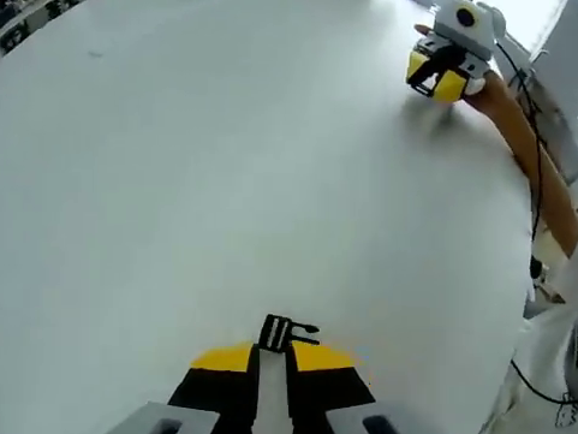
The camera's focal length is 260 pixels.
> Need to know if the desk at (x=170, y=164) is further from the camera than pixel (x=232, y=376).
yes
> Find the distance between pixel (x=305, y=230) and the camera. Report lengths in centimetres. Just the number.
15.4
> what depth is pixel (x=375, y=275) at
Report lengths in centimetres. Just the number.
15.0
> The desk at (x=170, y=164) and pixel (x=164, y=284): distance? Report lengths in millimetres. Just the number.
81
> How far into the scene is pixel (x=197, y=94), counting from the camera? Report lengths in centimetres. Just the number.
18.8
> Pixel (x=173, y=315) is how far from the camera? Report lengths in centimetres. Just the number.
11.9
